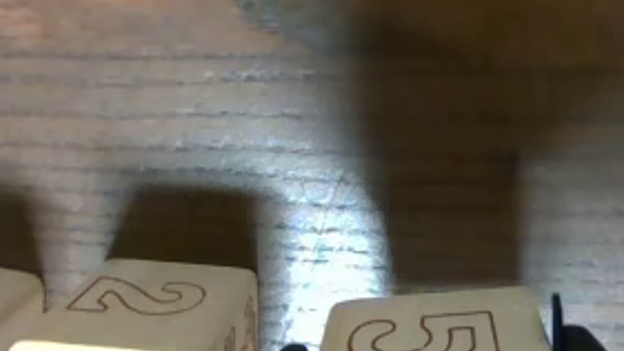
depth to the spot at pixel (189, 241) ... 137 mm
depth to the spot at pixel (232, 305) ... 125 mm
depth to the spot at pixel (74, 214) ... 140 mm
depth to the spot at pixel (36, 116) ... 136 mm
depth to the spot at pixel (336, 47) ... 121 mm
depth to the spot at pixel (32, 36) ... 131 mm
